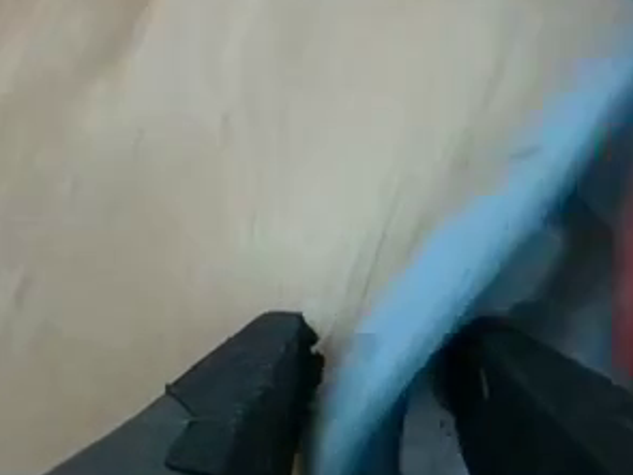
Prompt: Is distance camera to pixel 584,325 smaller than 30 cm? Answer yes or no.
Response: Yes.

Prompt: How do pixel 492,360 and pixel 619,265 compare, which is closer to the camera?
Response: Pixel 492,360.

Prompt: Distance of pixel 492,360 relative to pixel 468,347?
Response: 0.8 cm.

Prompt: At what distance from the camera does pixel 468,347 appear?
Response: 9.4 cm.

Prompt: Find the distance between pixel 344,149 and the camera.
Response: 10.2 cm.

